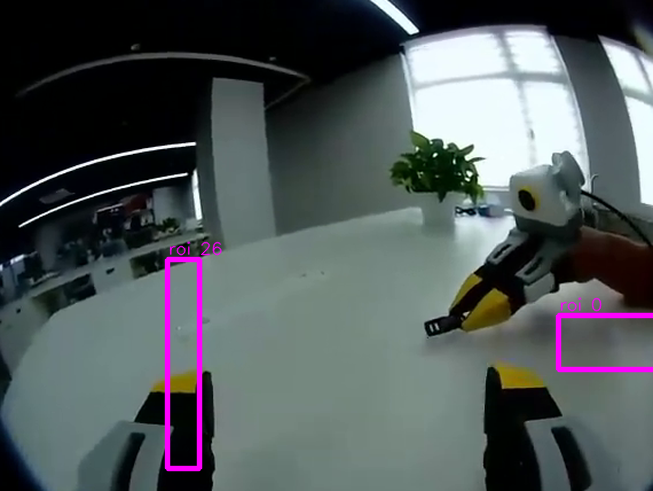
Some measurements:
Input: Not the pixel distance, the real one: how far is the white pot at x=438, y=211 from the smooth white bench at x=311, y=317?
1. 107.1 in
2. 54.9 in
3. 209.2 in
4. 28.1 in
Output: 4
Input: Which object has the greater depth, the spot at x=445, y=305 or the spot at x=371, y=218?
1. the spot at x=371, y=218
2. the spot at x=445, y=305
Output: 1
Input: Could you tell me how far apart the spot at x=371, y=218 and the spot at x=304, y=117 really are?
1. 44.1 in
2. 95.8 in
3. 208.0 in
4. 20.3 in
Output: 2
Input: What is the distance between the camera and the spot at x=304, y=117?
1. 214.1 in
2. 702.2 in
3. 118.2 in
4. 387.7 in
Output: 3
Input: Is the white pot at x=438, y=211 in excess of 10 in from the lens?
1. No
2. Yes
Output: 2
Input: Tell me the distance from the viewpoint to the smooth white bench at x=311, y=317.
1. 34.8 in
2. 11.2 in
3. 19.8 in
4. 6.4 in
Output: 2
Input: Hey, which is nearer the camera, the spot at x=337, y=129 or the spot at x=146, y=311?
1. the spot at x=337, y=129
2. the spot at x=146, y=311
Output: 2
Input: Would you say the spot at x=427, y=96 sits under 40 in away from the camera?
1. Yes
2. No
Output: 2
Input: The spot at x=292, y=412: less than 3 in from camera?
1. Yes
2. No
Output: 2
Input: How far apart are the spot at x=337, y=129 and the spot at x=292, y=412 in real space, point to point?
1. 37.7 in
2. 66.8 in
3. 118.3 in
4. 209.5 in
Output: 3
